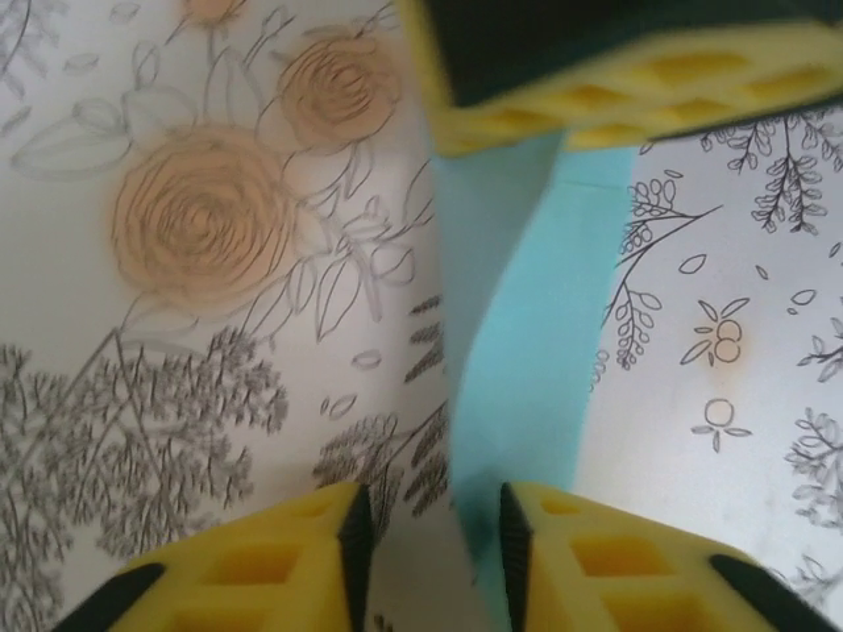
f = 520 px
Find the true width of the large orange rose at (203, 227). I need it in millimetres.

I'd say 37 mm.

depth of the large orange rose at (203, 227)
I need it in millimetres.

The camera is 109 mm from the large orange rose at (203, 227).

